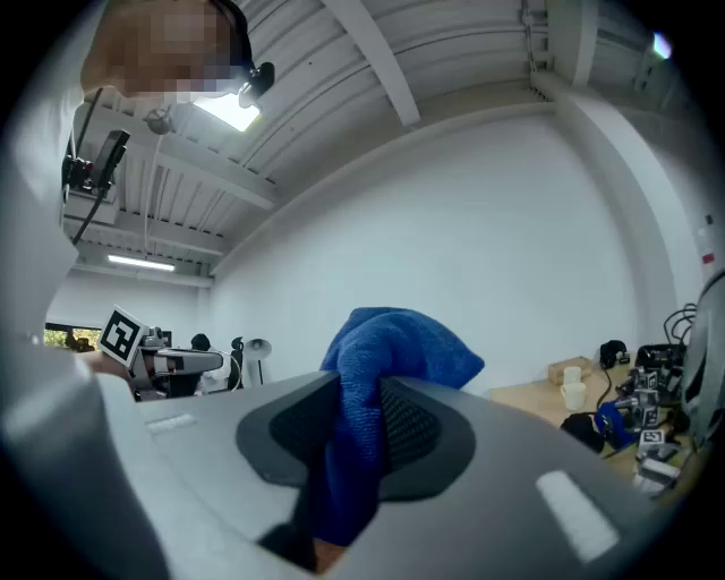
> how far away is the cloth @ (378, 378) from the camera in this shot
Report lengths in inches.
About 3.8 inches.
> Work out how far the spot at (347, 366) is from the camera's viewpoint. Report lengths in inches.
About 3.9 inches.
> Checking: how far is the spot at (272, 399) from my camera right now? Report lengths in inches.
About 2.4 inches.
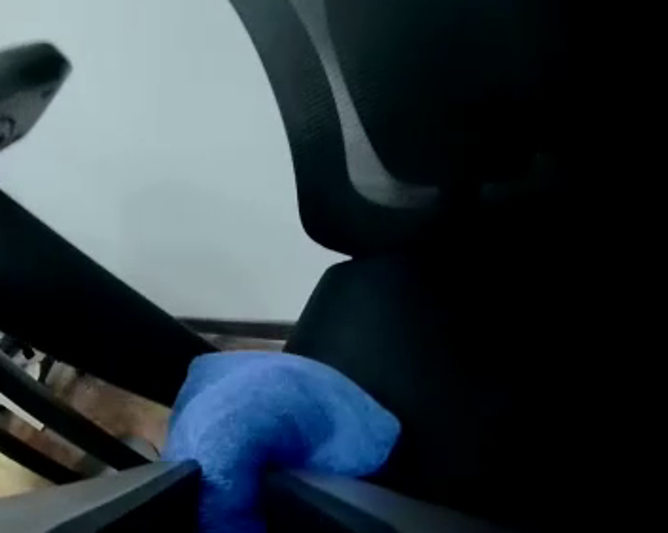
> how far away is the cloth @ (275, 420) from the camera in this shot
Report lengths in inches.
About 3.6 inches.
> Work out how far the spot at (254, 424) is from the camera's viewpoint. Report lengths in inches.
About 3.4 inches.
> Checking: how far is the spot at (262, 420) from my camera right now? Report lengths in inches.
About 3.5 inches.
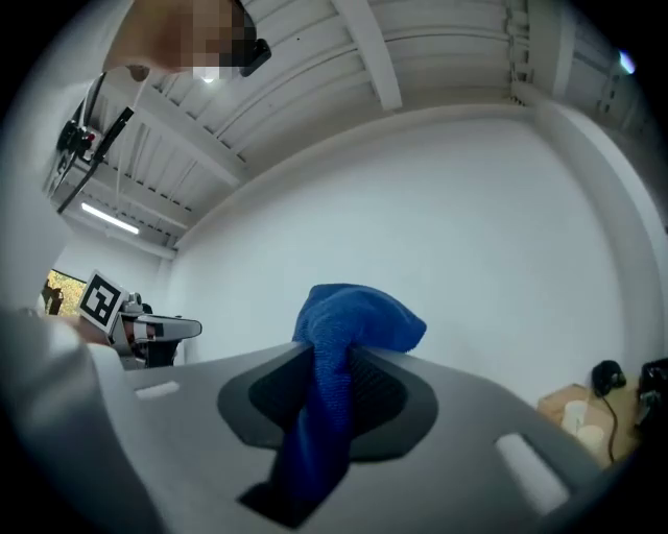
> how far away is the spot at (293, 364) from the camera in this shot
Report lengths in inches.
About 3.1 inches.
> Work out how far the blue cloth @ (334, 365) is from the camera's viewpoint. Report lengths in inches.
About 3.8 inches.
> Checking: how far is the spot at (362, 319) from my camera right now? Report lengths in inches.
About 4.2 inches.
